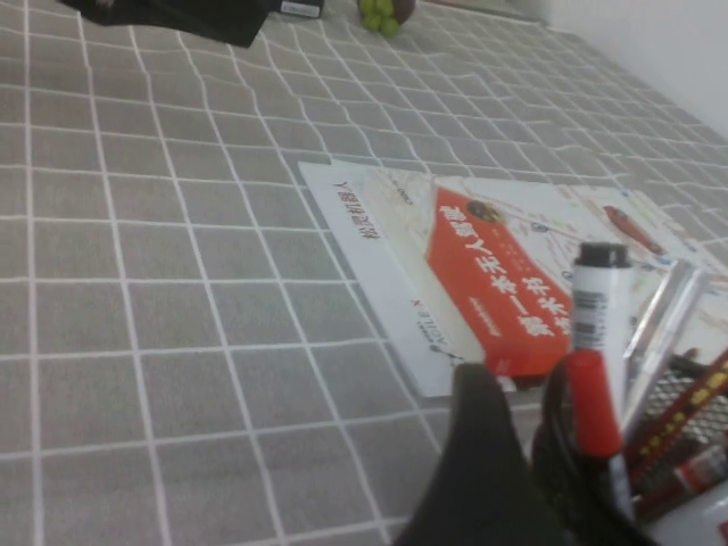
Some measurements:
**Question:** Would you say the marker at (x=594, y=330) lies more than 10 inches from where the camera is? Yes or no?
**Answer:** no

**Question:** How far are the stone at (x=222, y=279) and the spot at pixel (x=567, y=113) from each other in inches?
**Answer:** can't see any stone

